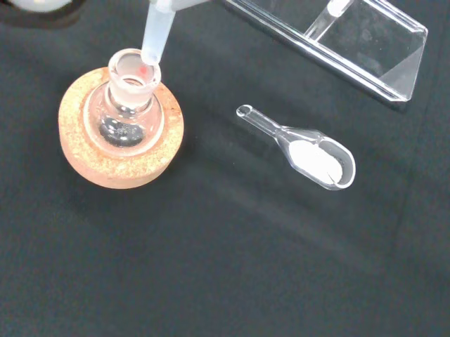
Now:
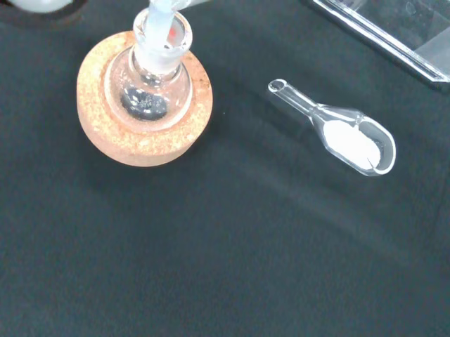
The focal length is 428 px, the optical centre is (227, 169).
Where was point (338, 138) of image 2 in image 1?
[304, 157]
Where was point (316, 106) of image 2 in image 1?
[280, 128]
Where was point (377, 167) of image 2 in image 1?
[339, 182]
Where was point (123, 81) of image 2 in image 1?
[100, 112]
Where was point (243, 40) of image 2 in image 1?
[213, 70]
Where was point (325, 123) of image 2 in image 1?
[290, 143]
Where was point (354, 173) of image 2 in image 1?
[318, 187]
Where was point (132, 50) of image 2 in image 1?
[108, 86]
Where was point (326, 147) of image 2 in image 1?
[292, 165]
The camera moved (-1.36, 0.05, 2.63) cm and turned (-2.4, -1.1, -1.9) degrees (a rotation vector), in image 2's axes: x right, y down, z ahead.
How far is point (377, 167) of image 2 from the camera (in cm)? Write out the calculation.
In image 1: (339, 182)
Lens distortion: small
Corrected for the turn = (339, 182) rotated by (2.4, 1.1, 1.9) degrees = (348, 168)
Shift in x = 348 - 377 = -29 px
Pixels from centre = 348 - 227 = 121 px
Depth = (focal length · move right - pixels from centre · move ahead) / shift = (428 · (-1.36) - 121 · 2.63) / (-29) = (-582.08 - 318.23) / (-29) = -900.31 / (-29) = 31.0 cm
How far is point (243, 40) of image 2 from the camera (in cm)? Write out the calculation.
In image 1: (213, 70)
Lens distortion: small
Corrected for the turn = (213, 70) rotated by (2.4, 1.1, 1.9) degrees = (225, 51)
Shift in x = 225 - 243 = -18 px
Pixels from centre = 225 - 227 = -2 px
Depth = (focal length · move right - pixels from centre · move ahead) / shift = (428 · (-1.36) - (-2) · 2.63) / (-18) = (-582.08 - (-5.26)) / (-18) = -576.82 / (-18) = 32.0 cm
